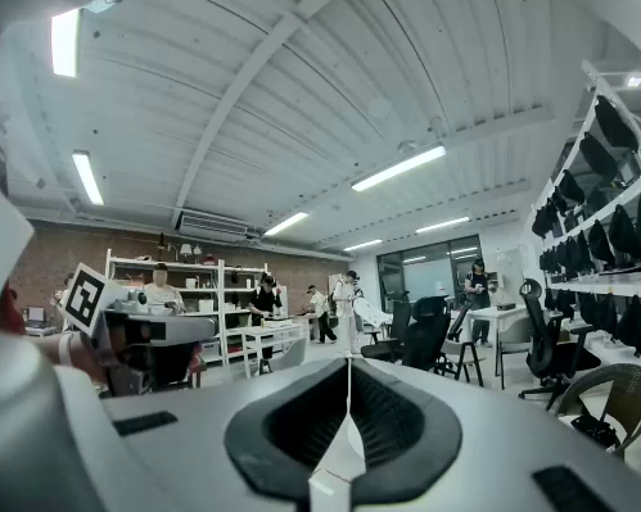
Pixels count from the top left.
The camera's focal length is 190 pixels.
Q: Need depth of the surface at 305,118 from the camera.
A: The distance between the lens and the surface at 305,118 is 177.9 centimetres.
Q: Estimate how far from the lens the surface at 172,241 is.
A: The camera is separated from the surface at 172,241 by 375.3 centimetres.
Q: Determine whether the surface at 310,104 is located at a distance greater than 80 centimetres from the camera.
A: yes
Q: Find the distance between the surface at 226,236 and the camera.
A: From the viewpoint of this photo, the surface at 226,236 is 424.9 centimetres away.
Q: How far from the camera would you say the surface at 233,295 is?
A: The z-distance from the camera to the surface at 233,295 is 382.4 centimetres.
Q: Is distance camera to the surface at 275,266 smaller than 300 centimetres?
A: no
